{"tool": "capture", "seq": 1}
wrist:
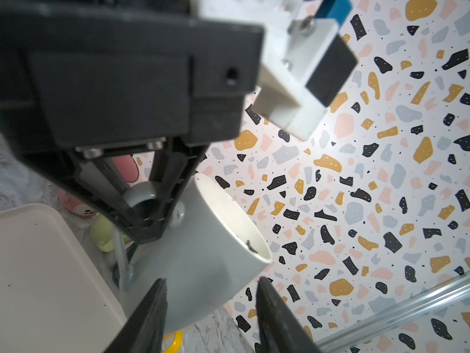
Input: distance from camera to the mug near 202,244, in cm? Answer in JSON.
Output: {"value_cm": 11.6}
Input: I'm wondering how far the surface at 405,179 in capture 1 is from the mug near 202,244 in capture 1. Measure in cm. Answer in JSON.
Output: {"value_cm": 67.6}
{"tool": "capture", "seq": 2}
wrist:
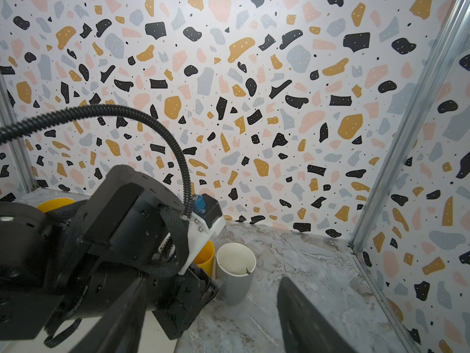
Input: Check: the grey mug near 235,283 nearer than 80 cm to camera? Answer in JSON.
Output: {"value": true}
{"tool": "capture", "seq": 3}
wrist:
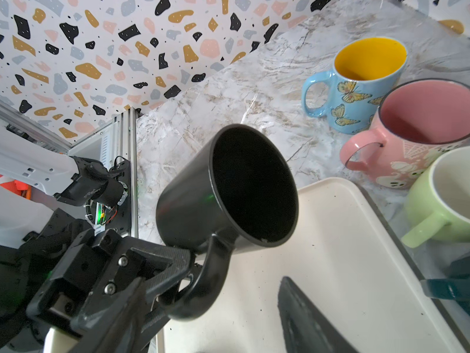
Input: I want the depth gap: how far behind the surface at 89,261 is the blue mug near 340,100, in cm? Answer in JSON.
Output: {"value_cm": 18.3}
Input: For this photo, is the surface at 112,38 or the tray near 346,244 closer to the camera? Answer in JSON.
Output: {"value": "tray near 346,244"}
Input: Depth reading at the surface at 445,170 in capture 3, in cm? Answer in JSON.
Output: {"value_cm": 25.4}
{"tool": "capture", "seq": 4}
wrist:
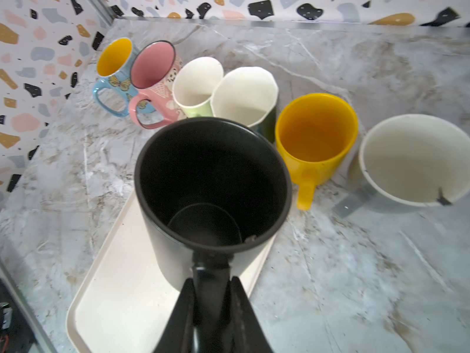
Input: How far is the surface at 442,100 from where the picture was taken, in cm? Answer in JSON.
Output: {"value_cm": 30.0}
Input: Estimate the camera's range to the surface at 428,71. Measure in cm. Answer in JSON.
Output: {"value_cm": 31.6}
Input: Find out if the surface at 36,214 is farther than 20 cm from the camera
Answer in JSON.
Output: {"value": true}
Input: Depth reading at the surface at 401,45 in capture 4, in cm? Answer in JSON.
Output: {"value_cm": 33.7}
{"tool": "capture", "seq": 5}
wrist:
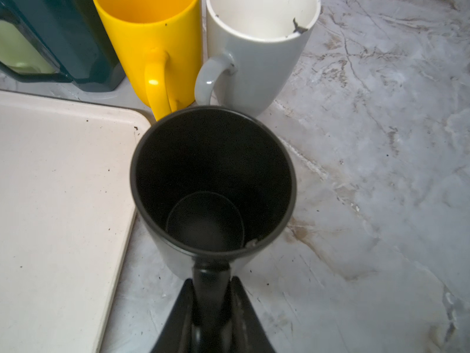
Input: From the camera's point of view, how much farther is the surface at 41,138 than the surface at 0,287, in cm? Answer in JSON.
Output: {"value_cm": 4.4}
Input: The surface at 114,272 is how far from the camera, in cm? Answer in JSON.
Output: {"value_cm": 15.4}
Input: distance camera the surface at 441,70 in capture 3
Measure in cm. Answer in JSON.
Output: {"value_cm": 38.9}
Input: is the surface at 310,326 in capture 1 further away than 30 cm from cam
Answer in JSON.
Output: {"value": true}
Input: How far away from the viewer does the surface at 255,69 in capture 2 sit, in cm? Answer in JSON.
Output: {"value_cm": 53.5}
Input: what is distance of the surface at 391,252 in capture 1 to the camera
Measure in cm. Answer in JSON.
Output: {"value_cm": 62.4}
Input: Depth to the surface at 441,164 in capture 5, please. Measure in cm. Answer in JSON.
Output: {"value_cm": 23.9}
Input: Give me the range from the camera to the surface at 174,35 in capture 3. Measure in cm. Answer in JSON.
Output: {"value_cm": 53.3}
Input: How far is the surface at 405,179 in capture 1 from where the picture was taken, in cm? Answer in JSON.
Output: {"value_cm": 59.6}
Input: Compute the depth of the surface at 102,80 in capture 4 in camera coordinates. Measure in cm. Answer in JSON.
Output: {"value_cm": 34.1}
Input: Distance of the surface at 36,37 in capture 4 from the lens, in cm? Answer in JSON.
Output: {"value_cm": 48.7}
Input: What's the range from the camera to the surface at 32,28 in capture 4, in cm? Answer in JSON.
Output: {"value_cm": 47.5}
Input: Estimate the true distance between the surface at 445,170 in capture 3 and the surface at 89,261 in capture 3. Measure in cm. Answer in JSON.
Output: {"value_cm": 37.5}
